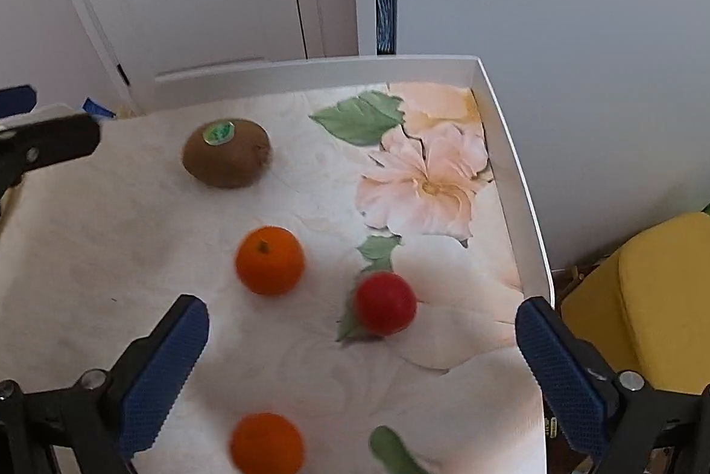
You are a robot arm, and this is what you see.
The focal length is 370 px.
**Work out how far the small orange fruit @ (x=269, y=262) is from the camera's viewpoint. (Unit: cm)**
Approx. 18.5 cm

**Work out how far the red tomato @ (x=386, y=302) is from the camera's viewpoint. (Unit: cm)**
Approx. 17.3 cm

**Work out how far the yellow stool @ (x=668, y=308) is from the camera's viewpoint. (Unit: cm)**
Approx. 46.0 cm

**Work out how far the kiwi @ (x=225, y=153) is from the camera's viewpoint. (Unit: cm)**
Approx. 22.3 cm

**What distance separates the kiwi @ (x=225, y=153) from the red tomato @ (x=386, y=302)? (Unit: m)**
Approx. 0.135 m

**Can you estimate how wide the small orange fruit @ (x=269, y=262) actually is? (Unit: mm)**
Approx. 38 mm

